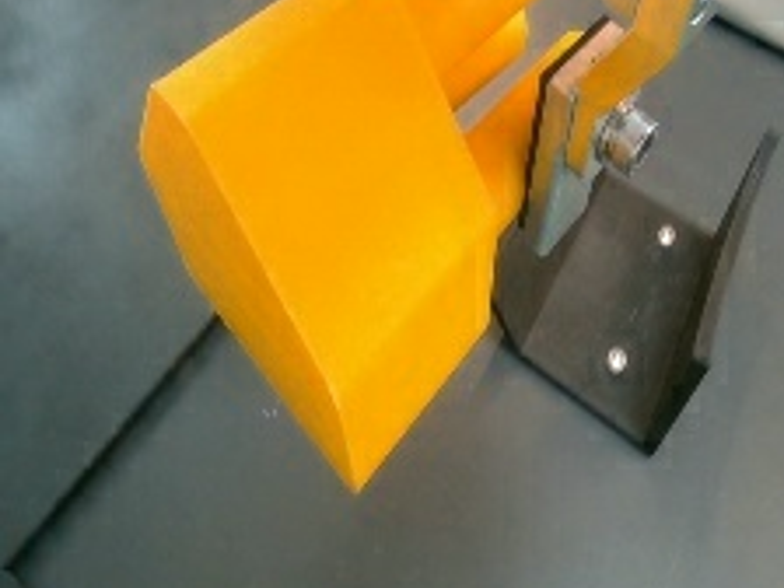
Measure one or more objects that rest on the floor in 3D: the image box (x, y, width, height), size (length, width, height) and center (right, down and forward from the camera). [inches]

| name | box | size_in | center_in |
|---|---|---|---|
| black metal bracket | [494, 133, 283, 322] | [4.7, 3.9, 2.6] | [4.9, -1.0, 11.2] |

